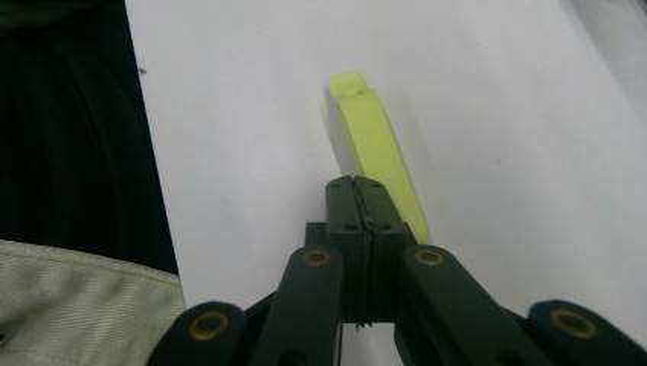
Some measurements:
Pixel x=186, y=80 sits 5in from the camera.
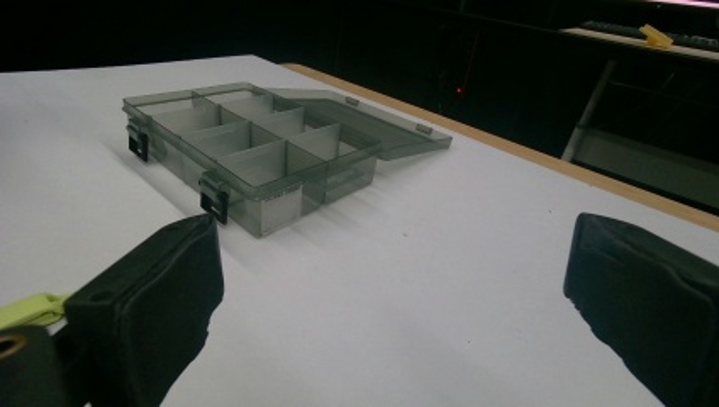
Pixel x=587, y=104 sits 61in from the camera.
